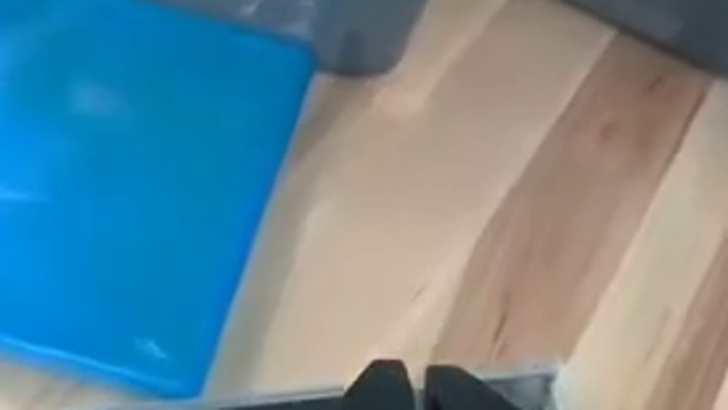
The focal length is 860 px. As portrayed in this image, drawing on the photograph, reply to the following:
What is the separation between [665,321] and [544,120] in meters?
0.087

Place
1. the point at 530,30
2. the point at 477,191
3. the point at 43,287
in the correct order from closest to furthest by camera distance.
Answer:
the point at 43,287
the point at 477,191
the point at 530,30

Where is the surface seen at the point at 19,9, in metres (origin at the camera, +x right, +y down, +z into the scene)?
(-0.114, -0.065, 0.286)

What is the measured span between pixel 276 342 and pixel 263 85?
0.089 metres

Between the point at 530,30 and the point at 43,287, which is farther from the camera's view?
the point at 530,30

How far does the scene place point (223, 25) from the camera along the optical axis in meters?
0.297

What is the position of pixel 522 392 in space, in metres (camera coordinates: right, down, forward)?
(0.046, 0.055, 0.249)

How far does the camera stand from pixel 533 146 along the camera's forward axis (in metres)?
0.310

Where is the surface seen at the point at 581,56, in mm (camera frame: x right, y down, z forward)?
(85, -58, 344)

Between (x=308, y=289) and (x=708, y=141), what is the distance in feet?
0.560

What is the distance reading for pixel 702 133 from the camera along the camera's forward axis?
0.331 m

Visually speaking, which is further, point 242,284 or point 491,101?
point 491,101

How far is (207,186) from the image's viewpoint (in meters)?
0.260

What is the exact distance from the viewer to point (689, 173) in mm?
317

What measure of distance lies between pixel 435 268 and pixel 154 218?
3.45 inches

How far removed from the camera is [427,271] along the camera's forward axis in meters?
0.270

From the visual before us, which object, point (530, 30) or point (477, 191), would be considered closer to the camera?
point (477, 191)

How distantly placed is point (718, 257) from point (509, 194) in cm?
7.5

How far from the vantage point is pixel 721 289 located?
0.287 metres

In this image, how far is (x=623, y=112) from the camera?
0.329m

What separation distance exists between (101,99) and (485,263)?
133 mm

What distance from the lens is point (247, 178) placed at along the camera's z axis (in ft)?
0.866

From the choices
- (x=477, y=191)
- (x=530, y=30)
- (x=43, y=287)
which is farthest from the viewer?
(x=530, y=30)
